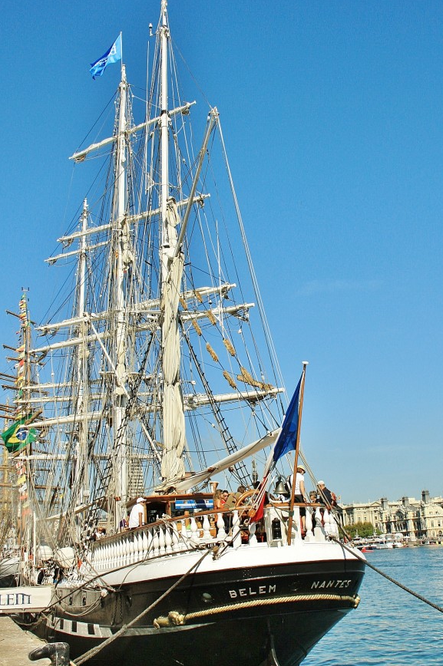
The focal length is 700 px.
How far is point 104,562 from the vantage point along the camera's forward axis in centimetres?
1875

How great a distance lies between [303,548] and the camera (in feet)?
45.4

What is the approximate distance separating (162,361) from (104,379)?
10556 millimetres

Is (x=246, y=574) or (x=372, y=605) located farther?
(x=372, y=605)

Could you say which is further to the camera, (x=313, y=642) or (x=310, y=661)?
(x=310, y=661)

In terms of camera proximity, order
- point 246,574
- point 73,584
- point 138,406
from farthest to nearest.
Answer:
1. point 138,406
2. point 73,584
3. point 246,574

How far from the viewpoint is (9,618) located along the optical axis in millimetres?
25894

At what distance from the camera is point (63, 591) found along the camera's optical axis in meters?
23.0

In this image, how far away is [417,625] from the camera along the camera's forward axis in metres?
32.1

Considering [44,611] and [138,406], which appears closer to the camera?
[44,611]

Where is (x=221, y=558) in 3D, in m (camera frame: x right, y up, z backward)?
(0.00, -4.43, -13.83)

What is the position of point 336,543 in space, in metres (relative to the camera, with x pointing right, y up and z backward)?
(2.38, -4.35, -14.52)

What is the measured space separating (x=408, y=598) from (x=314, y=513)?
124 feet

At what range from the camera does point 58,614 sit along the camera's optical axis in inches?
912

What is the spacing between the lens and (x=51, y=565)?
31.1 meters

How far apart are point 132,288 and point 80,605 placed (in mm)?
14771

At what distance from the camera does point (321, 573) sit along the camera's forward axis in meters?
13.9

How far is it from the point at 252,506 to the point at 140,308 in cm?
2086

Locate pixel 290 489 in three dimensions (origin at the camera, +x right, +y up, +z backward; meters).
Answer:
(1.48, -3.36, -15.06)

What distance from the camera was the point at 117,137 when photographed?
121 ft

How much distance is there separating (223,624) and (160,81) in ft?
73.9

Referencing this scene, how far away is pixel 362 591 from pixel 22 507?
101ft

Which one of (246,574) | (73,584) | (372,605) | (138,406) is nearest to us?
(246,574)
